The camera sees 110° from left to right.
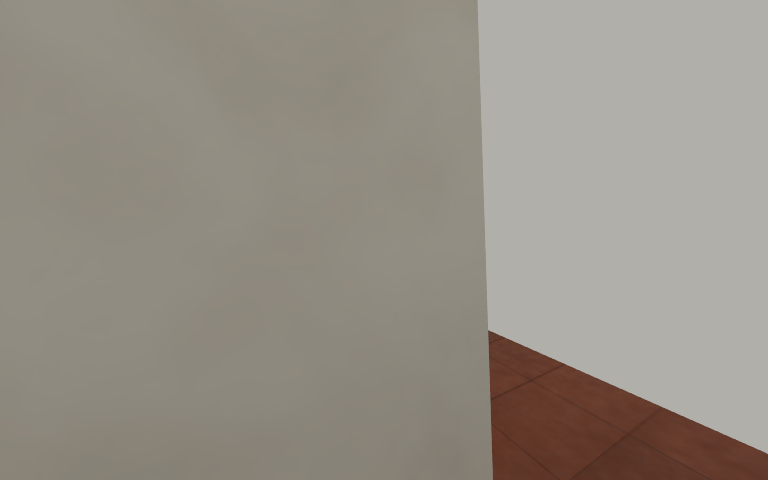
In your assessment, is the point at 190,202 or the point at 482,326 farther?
the point at 482,326

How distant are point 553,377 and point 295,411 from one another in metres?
1.320

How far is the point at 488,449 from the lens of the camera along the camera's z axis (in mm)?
601

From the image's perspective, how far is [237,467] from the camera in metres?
0.379

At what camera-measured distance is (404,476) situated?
19.86 inches

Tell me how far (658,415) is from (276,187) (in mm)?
1513

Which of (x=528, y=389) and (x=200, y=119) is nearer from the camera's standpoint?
(x=200, y=119)

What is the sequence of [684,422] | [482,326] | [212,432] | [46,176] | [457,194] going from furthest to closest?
[684,422], [482,326], [457,194], [212,432], [46,176]

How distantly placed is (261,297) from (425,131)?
0.388 metres

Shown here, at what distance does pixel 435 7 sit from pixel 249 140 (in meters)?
0.413

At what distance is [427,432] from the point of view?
52.3 cm

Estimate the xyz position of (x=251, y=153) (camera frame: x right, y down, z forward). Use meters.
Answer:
(-0.181, -0.118, 0.368)

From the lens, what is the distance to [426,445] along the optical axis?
1.719ft

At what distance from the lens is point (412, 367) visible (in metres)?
0.501

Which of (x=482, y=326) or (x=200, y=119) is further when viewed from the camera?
(x=482, y=326)

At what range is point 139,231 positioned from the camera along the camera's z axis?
1.051 feet

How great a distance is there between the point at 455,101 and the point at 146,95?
1.544 feet

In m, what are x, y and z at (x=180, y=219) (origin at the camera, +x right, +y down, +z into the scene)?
(-0.254, -0.026, 0.337)

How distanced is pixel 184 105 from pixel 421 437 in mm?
658

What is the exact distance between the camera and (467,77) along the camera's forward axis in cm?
52.5

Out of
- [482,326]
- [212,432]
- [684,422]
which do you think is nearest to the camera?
[212,432]

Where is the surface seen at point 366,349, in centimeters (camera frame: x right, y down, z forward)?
(-3.0, 18.6, 45.8)

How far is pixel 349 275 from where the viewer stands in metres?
0.438
